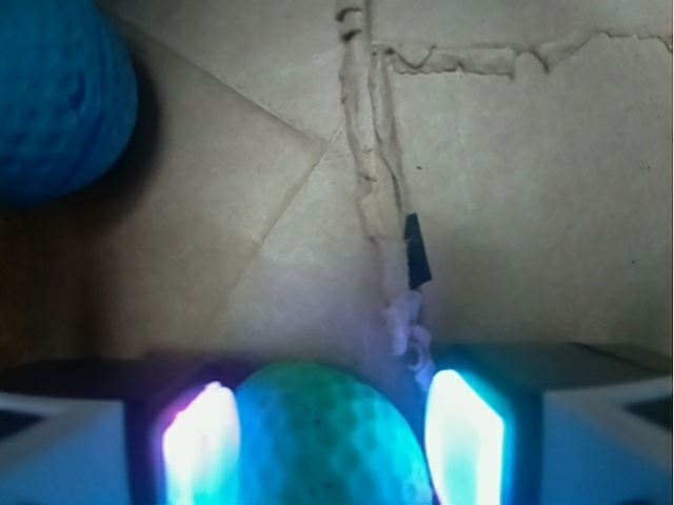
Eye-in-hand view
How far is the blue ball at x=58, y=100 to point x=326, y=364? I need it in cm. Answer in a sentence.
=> A string stretched from the blue ball at x=58, y=100 to point x=326, y=364 would measure 6.8 cm.
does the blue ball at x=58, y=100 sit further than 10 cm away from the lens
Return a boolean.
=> False
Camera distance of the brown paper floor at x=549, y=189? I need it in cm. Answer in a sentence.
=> Relative to the camera, the brown paper floor at x=549, y=189 sits at a depth of 6.4 cm.
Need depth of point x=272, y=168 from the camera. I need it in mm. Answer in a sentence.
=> The distance from the camera to point x=272, y=168 is 71 mm.
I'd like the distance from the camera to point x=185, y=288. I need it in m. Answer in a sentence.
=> Seen from the camera, point x=185, y=288 lies at a depth of 0.077 m.
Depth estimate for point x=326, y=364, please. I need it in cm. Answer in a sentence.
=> The z-distance from the camera to point x=326, y=364 is 7.4 cm.
